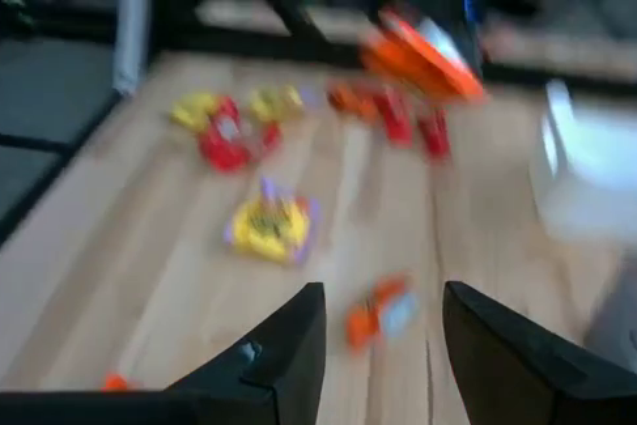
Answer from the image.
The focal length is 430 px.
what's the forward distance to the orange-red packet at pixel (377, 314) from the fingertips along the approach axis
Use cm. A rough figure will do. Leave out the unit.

19

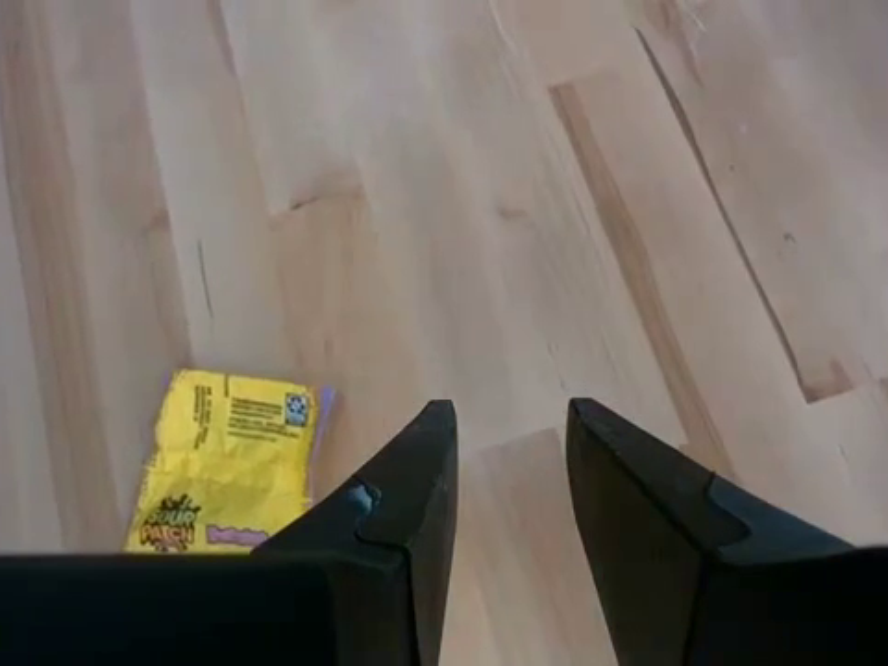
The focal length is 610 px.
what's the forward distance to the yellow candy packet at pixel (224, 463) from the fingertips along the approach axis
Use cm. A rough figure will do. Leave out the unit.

11

